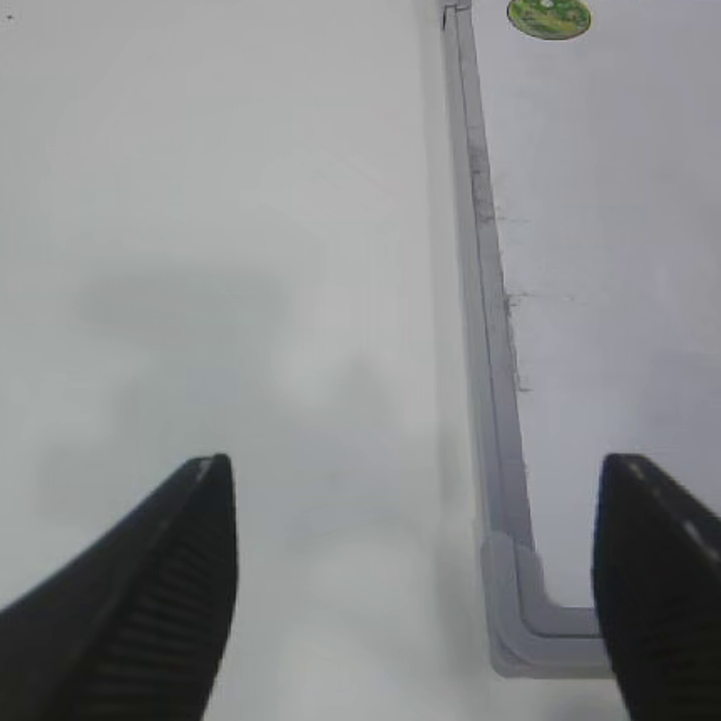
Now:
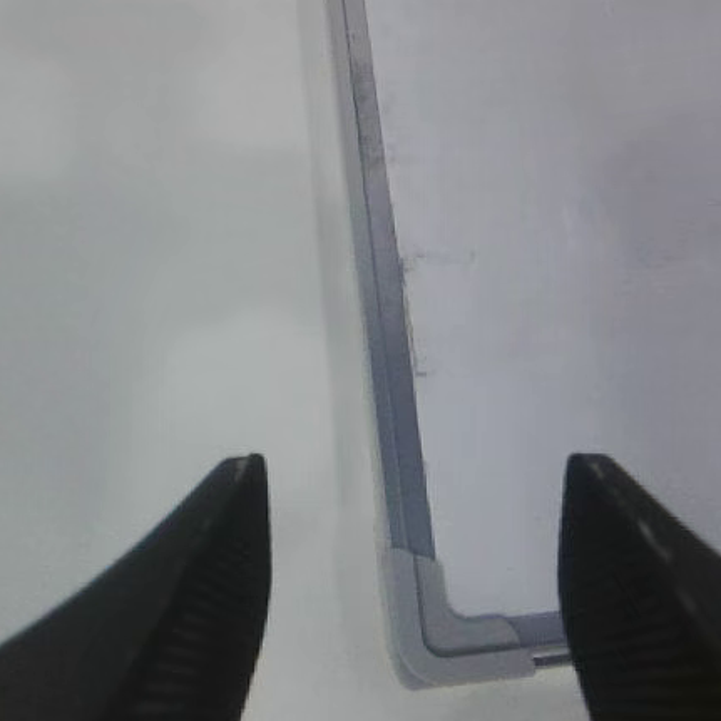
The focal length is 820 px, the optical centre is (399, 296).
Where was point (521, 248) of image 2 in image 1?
[617, 296]
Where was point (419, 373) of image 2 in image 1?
[521, 389]
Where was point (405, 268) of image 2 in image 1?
[511, 303]
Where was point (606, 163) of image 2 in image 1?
[695, 235]
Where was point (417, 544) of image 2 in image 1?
[517, 536]
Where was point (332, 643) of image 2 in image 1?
[430, 621]
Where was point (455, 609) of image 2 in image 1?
[553, 599]
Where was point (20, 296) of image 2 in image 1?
[172, 300]
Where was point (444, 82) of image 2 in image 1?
[547, 165]
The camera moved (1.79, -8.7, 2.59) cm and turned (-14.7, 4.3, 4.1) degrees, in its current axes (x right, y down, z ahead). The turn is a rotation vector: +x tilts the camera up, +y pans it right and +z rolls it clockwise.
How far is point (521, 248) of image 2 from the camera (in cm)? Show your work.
In image 1: (617, 296)
Lens distortion: small
Corrected for the turn = (617, 296) rotated by (14.7, -4.3, -4.1) degrees = (550, 69)
Shift in y = 69 − 248 = -179 px
Pixels from centre = 69 − 296 = -227 px
Depth = (focal length × move down − pixels from centre × move ahead) / shift = (820 × (-8.7) − (-227) × 2.59) / (-179) = (-7134 − (-587.93)) / (-179) = -6546.07 / (-179) = 36.6 cm
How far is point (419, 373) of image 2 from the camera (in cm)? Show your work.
In image 1: (521, 389)
Lens distortion: small
Corrected for the turn = (521, 389) rotated by (14.7, -4.3, -4.1) degrees = (458, 171)
Shift in y = 171 − 373 = -202 px
Pixels from centre = 171 − 296 = -125 px
Depth = (focal length × move down − pixels from centre × move ahead) / shift = (820 × (-8.7) − (-125) × 2.59) / (-202) = (-7134 − (-323.75)) / (-202) = -6810.25 / (-202) = 33.7 cm
